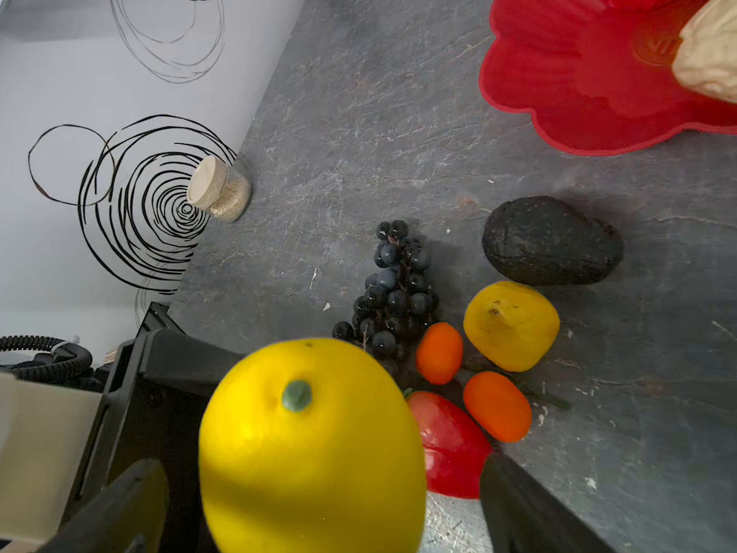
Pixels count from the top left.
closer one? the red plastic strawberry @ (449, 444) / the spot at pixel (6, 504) The spot at pixel (6, 504).
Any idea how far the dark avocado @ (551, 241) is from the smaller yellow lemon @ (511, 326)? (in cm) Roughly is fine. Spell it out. Five centimetres.
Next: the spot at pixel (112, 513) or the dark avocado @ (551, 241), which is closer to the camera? The spot at pixel (112, 513).
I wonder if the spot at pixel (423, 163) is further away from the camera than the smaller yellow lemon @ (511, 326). Yes.
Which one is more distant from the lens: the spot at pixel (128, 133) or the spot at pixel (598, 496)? The spot at pixel (128, 133).
